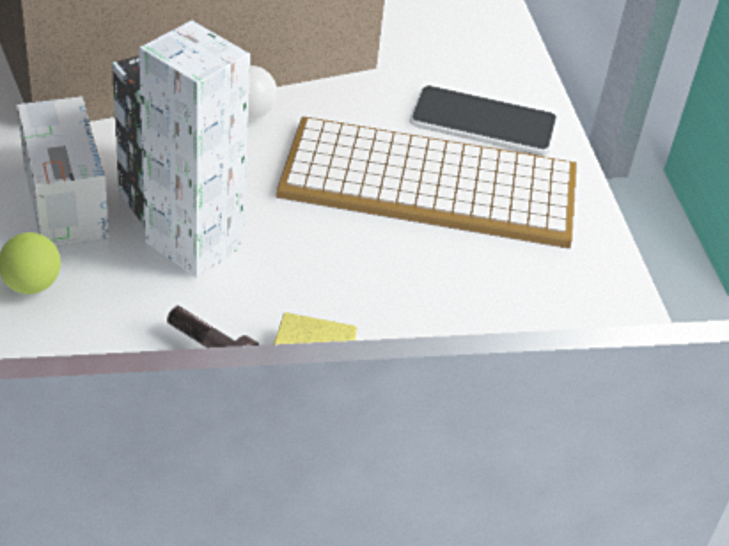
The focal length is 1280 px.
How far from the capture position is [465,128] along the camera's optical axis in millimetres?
1404

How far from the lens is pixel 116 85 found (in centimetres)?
118.8

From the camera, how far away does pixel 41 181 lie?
116.9cm

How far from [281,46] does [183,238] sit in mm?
318

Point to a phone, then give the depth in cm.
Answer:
(485, 119), 141.9 cm

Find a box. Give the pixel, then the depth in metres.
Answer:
(194,146), 1.101 metres

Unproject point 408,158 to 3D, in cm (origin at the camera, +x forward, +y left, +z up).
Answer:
(134.3, -4.7, 12.0)

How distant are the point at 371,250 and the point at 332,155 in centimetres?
13.7

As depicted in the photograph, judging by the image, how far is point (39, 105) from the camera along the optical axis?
125.1 cm

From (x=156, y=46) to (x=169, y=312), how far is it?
9.24 inches

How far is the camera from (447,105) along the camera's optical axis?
1.432 metres

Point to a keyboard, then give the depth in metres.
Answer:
[431, 181], 1.318 metres

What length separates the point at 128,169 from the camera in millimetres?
1236

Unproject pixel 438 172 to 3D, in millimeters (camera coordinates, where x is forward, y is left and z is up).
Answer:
(1330, -77, 104)

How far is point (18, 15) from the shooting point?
4.182 ft

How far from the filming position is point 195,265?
3.925ft
